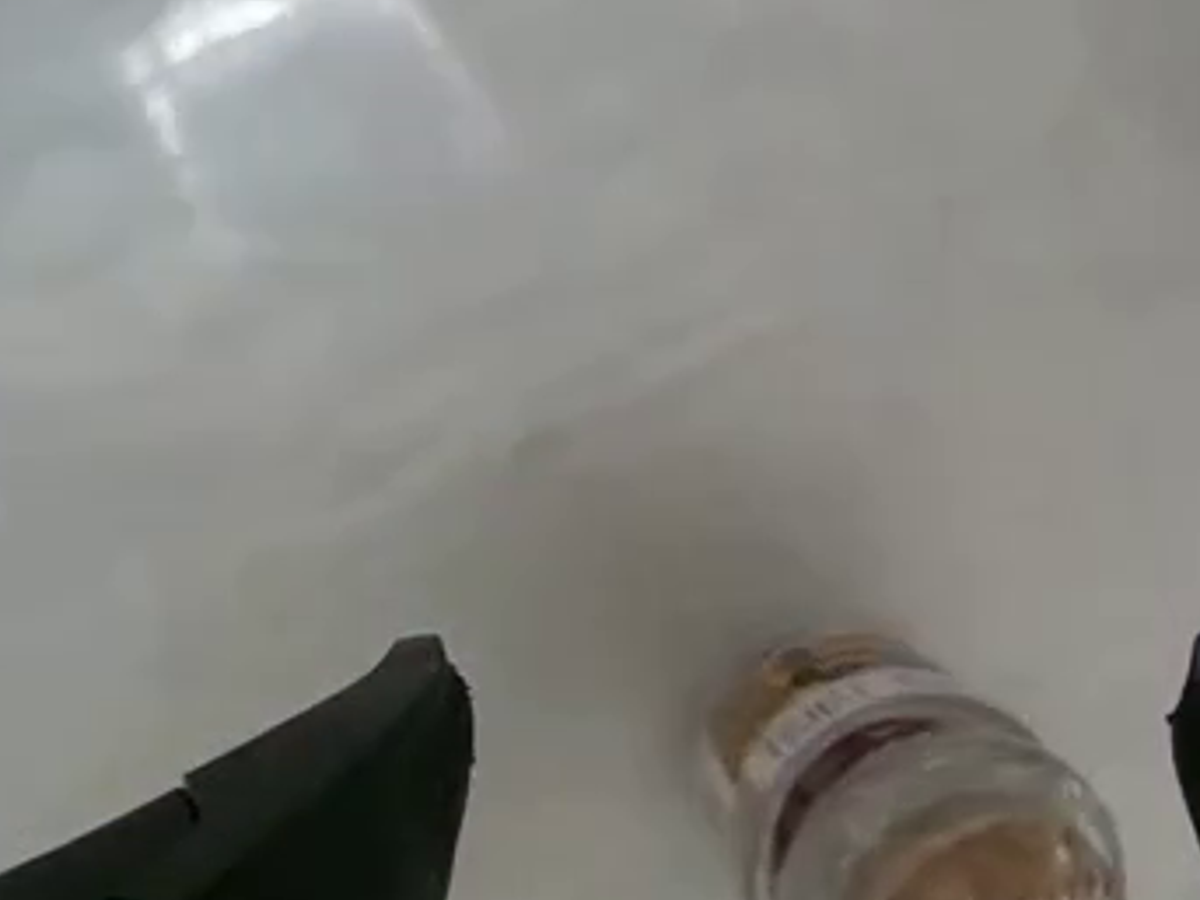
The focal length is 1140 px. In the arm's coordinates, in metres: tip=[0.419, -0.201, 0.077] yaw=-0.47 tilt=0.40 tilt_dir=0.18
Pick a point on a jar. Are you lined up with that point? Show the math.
Jar: at (935, 859)
Going straight down, the gripper lands at: (687, 607)
Gap right in the image ≈ 0.010 m
Gap up in the image ≈ -0.016 m
Image right, in the arm's axes = (cos(yaw), sin(yaw)) = (cos(-0.47), sin(-0.47)) = (0.892, -0.453)
Image up, in the arm's axes = (-sin(yaw), cos(yaw)) = (0.453, 0.892)
Move = gap right * image right + gap up * image up = 0.010 * (0.892, -0.453) + (-0.016) * (0.453, 0.892) = (0.002, -0.019) m
Goal = tip + move = (0.419, -0.201) + (0.002, -0.019) = (0.421, -0.220) m
Distance to move = sqrt(0.002^2 + (-0.019)^2) = 0.019 m
Lined up (within 0.02 m)? 0.019 < 0.02, so yes
